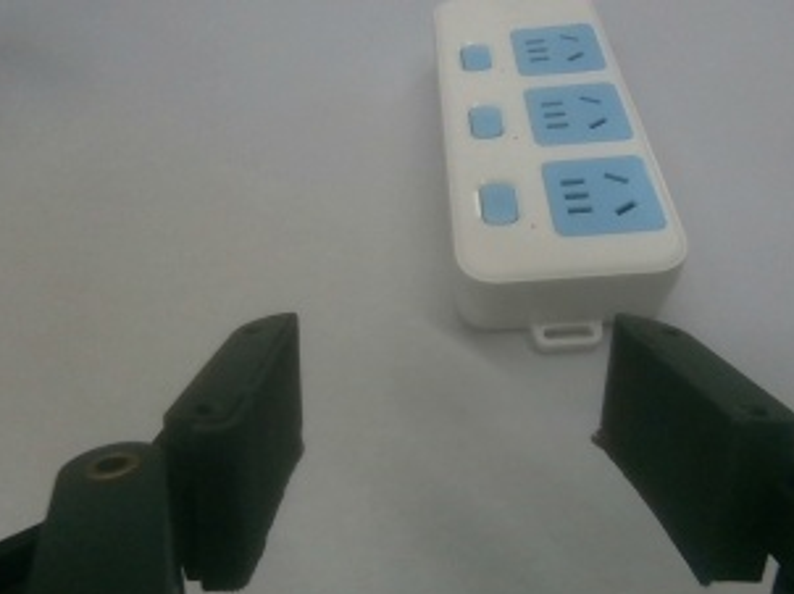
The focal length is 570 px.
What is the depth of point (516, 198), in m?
0.189
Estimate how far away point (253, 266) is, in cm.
22.1
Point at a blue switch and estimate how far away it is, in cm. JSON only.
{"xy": [495, 193], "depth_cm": 19.0}
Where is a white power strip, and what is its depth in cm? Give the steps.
Pixel: (566, 222)
Edges: (449, 179), (656, 164)
Apparent size = sqrt((656 - 449)^2 + (179 - 164)^2) = 208 px
Physical size ≈ 7.0 cm
Depth = focal length * physical size / apparent size = 570 * 7.0 / 208 = 19.2 cm
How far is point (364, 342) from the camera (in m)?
0.197
